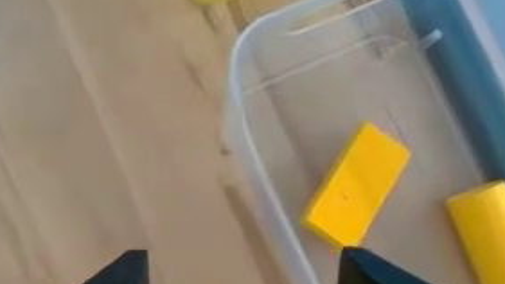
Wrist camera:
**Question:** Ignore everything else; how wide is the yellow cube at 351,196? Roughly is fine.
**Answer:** 3 cm

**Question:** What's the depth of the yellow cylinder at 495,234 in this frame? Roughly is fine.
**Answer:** 29 cm

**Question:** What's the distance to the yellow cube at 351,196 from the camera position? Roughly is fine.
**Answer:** 29 cm

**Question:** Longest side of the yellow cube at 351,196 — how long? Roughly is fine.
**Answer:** 6 cm

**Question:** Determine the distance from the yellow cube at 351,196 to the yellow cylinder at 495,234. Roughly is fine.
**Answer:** 7 cm

